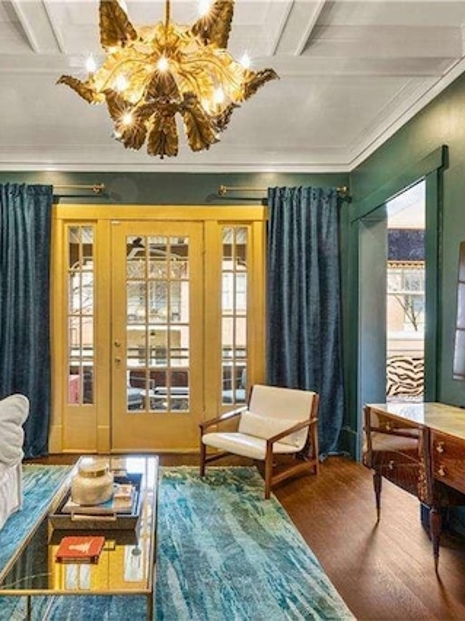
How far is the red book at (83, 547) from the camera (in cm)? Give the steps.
Endpoints: (56, 549), (103, 549)
Physical size: about 17.7 cm
Size in pixels = 103 - 56 = 47 px
Focal length: about 470 px
Depth = focal length * physical size / size in pixels = 470 * 17.7 / 47 = 177.0 cm
